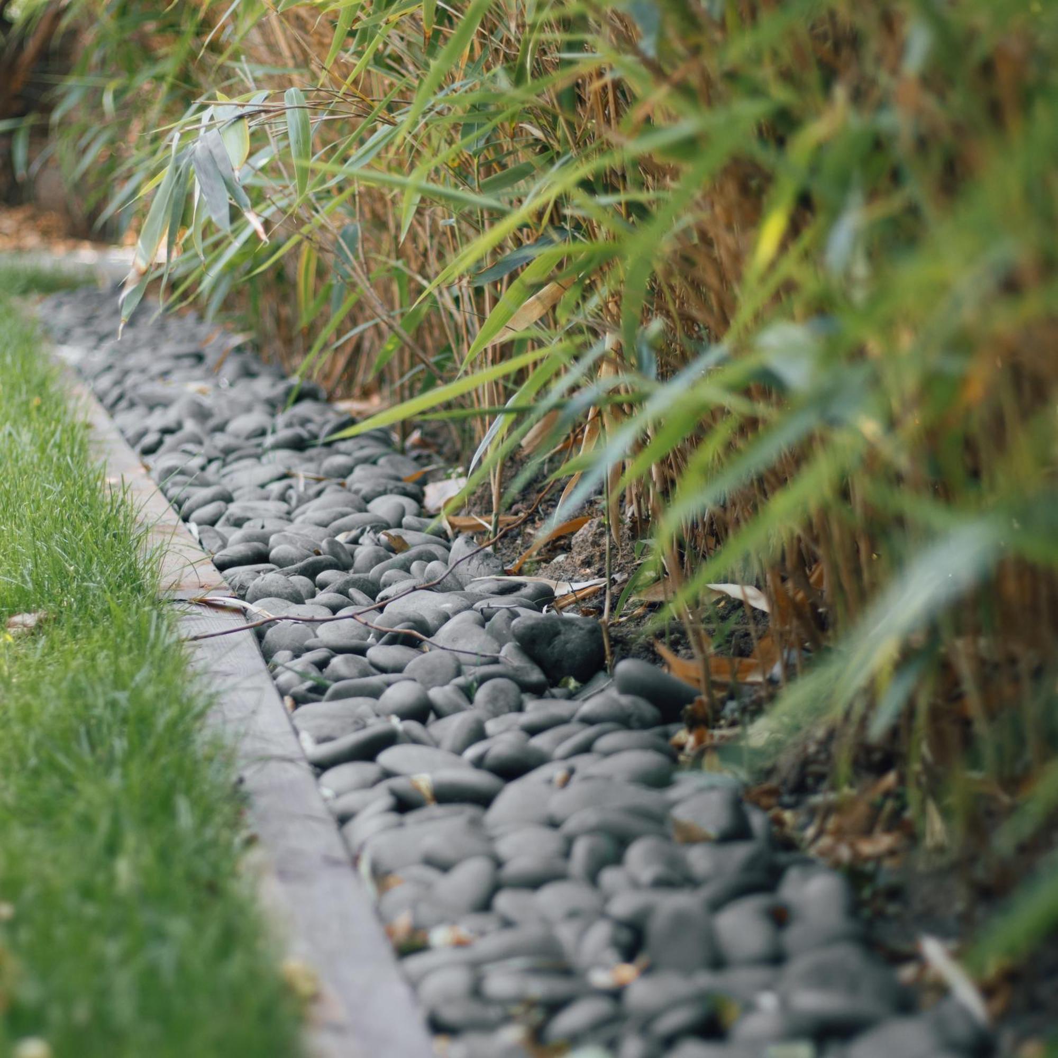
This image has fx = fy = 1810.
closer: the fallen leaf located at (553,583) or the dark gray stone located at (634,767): The dark gray stone
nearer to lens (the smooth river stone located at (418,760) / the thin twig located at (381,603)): The smooth river stone
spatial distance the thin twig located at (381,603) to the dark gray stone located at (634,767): 0.41 m
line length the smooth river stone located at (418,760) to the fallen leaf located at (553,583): 0.36 m
